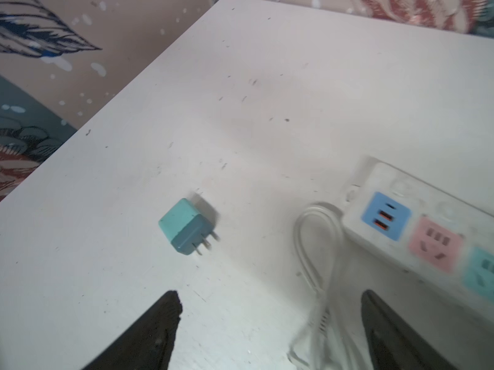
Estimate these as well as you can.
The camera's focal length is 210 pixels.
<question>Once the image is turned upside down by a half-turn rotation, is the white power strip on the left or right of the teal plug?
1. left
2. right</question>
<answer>1</answer>
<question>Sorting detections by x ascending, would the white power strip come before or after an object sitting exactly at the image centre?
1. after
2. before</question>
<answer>1</answer>
